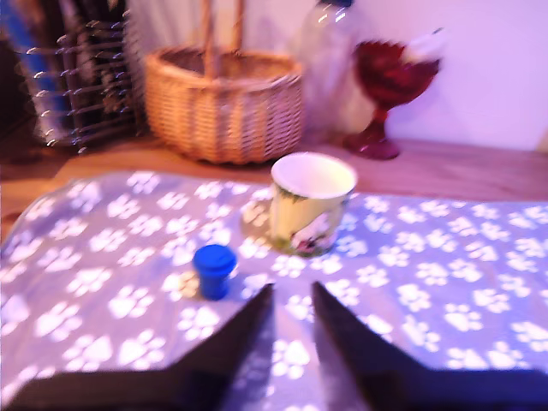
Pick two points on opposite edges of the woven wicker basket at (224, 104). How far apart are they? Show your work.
Real size ≈ 20.3 cm
Opposite edges: (145, 82), (302, 82)
Apparent size = 302 - 145 = 157 px
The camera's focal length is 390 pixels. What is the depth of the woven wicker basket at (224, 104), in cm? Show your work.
Distance from the camera = focal length × real size / apparent size = 390 × 20.3 / 157 = 50.4 cm
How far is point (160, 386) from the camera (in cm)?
5.5
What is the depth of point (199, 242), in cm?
38.5
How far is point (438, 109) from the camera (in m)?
0.655
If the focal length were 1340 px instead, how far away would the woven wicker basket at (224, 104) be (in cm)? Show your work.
Distance from the camera = focal length × real size / apparent size = 1340 × 20.3 / 157 = 173.3 cm
